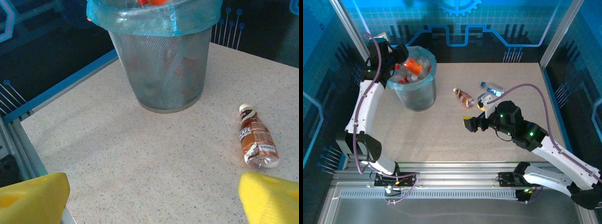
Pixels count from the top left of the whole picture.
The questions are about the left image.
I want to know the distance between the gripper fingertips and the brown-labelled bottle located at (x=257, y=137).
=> about 335mm
